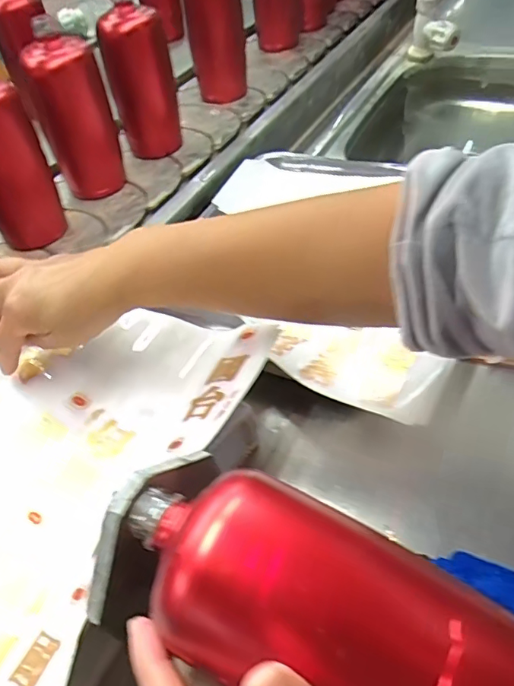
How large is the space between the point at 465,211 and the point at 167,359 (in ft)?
0.836

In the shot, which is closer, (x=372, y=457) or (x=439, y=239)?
(x=439, y=239)

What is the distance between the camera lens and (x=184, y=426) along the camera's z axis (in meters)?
0.336

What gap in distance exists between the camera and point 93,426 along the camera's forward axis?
36.2cm

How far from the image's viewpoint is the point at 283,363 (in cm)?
39.7

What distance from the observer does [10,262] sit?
37.7 cm

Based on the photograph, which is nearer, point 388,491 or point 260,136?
point 388,491

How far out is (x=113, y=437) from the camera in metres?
0.351

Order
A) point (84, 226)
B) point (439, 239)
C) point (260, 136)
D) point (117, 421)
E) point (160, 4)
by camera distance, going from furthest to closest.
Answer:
point (160, 4)
point (260, 136)
point (84, 226)
point (117, 421)
point (439, 239)

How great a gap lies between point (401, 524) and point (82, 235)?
46.3 cm

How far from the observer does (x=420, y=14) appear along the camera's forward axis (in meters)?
0.880

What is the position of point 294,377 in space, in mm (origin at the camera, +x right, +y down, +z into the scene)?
(29, 27, 390)

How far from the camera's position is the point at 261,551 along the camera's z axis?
20.7 cm

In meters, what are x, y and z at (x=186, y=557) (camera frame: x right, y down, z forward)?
(-0.030, 0.092, 0.213)

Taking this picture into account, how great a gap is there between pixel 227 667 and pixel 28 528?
184mm

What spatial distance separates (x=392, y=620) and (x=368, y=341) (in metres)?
0.211

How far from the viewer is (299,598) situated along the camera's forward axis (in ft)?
0.642

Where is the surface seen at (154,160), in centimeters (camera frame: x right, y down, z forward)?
(-14.4, -25.8, 70.2)

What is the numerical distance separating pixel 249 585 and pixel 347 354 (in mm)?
224

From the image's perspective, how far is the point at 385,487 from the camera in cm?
36.2

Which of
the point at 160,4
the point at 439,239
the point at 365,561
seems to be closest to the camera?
the point at 365,561

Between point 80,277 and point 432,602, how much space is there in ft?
0.886

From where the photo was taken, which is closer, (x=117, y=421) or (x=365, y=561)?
(x=365, y=561)
